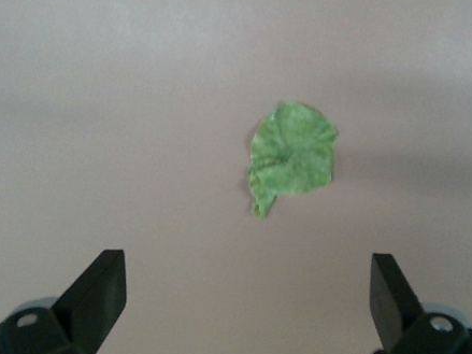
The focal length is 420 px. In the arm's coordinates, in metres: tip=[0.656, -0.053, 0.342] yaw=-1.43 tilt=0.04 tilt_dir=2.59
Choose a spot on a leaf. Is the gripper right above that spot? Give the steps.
Leaf: pixel (291, 146)
Where the gripper would land: (273, 135)
Offset right in the image ≈ 0.021 m
Offset up in the image ≈ -0.014 m
Image right, in the arm's axes = (cos(yaw), sin(yaw)) = (cos(-1.43), sin(-1.43)) = (0.140, -0.990)
Image up, in the arm's axes = (-sin(yaw), cos(yaw)) = (0.990, 0.140)
Move = offset right × image right + offset up × image up = 0.021 × (0.140, -0.990) + (-0.014) × (0.990, 0.140) = (-0.011, -0.023) m
Target = tip + move = (0.656, -0.053) + (-0.011, -0.023) = (0.645, -0.076) m
Distance to move = √((-0.011)² + (-0.023)²) = 0.025 m
Lined up (within 0.02 m)? 0.025 ≥ 0.02, so no
